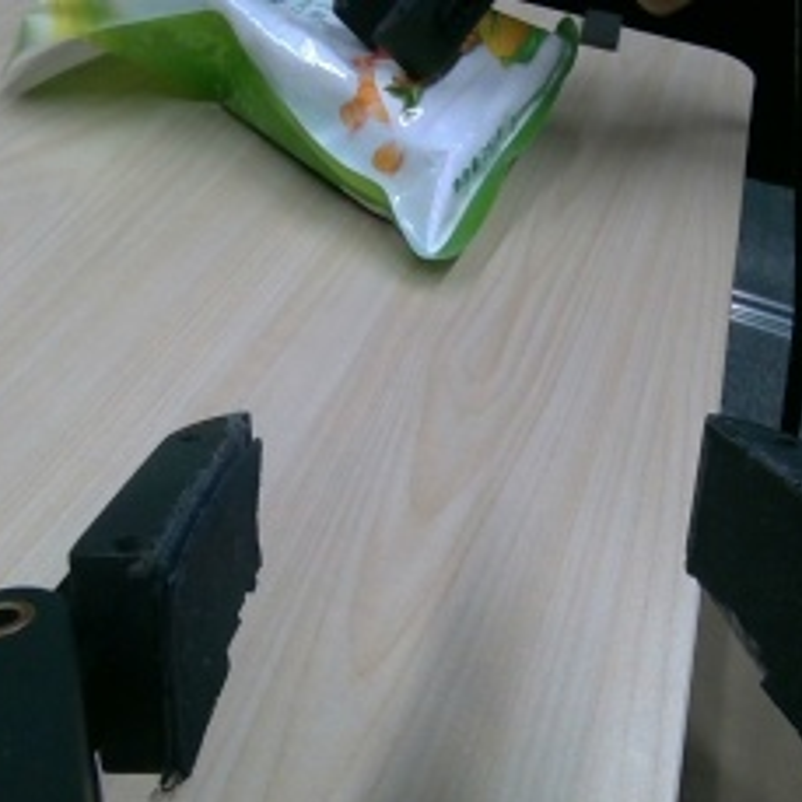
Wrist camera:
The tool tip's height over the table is 0.068 meters.
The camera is 0.156 meters above the table.
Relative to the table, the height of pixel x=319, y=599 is 0.000 meters.
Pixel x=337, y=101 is 0.033 meters above the table.
